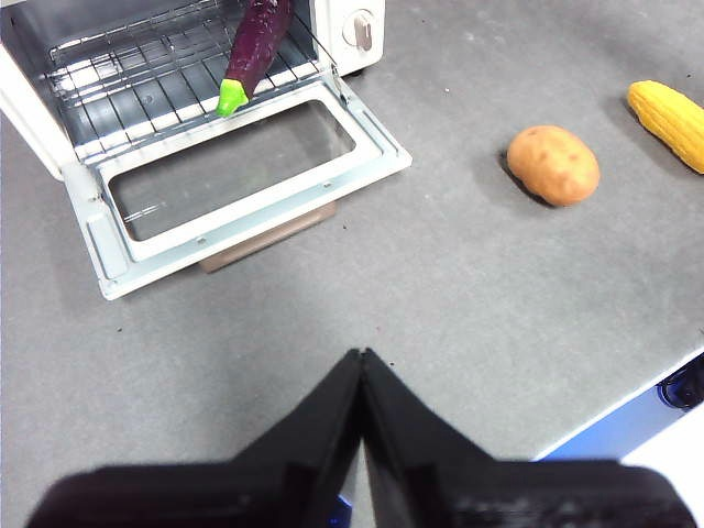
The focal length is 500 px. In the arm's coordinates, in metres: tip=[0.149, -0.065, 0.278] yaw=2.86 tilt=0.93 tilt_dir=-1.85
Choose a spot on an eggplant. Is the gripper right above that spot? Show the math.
Eggplant: at (262, 28)
Where the gripper would land: (368, 519)
Offset right in the image ≈ -0.091 m
Offset up in the image ≈ 0.394 m
Image right, in the arm's axes = (cos(yaw), sin(yaw)) = (cos(2.86), sin(2.86)) = (-0.961, 0.278)
Image up, in the arm's axes = (-sin(yaw), cos(yaw)) = (-0.278, -0.961)
Move = offset right · image right + offset up · image up = -0.091 · (-0.961, 0.278) + 0.394 · (-0.278, -0.961) = (-0.022, -0.404) m
Target = tip + move = (0.149, -0.065) + (-0.022, -0.404) = (0.127, -0.469) m
Distance to move = √((-0.022)² + (-0.404)²) = 0.405 m
Lined up (within 0.02 m)? 0.405 ≥ 0.02, so no
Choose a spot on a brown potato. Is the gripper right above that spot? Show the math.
Brown potato: at (551, 160)
Where the gripper would land: (368, 519)
Offset right in the image ≈ 0.174 m
Offset up in the image ≈ 0.288 m
Image right, in the arm's axes = (cos(yaw), sin(yaw)) = (cos(2.86), sin(2.86)) = (-0.961, 0.278)
Image up, in the arm's axes = (-sin(yaw), cos(yaw)) = (-0.278, -0.961)
Move = offset right · image right + offset up · image up = 0.174 · (-0.961, 0.278) + 0.288 · (-0.278, -0.961) = (-0.247, -0.228) m
Target = tip + move = (0.149, -0.065) + (-0.247, -0.228) = (-0.098, -0.293) m
Distance to move = √((-0.247)² + (-0.228)²) = 0.336 m
Lined up (within 0.02 m)? 0.336 ≥ 0.02, so no
